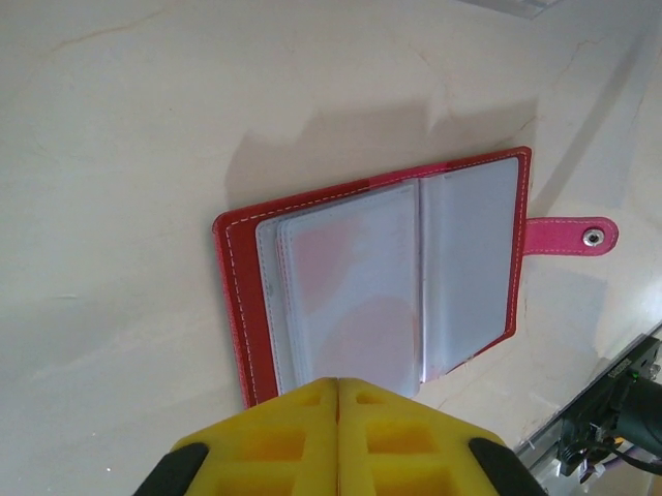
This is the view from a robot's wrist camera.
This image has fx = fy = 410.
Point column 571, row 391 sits 33.1 centimeters from the camera.
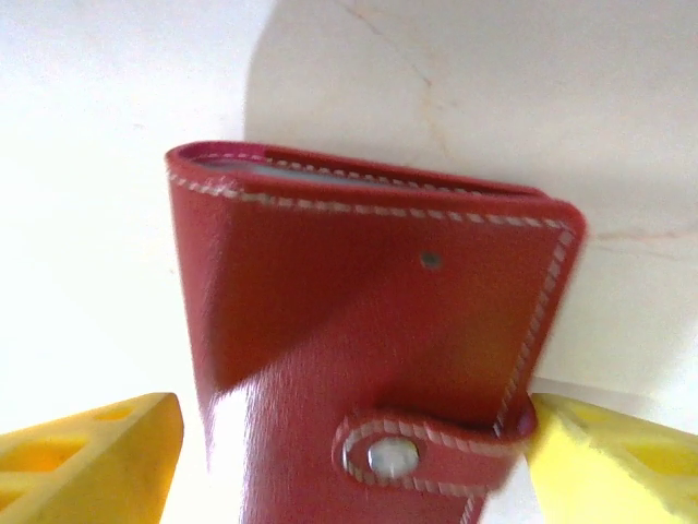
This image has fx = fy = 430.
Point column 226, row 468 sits 9.2 centimeters from the camera.
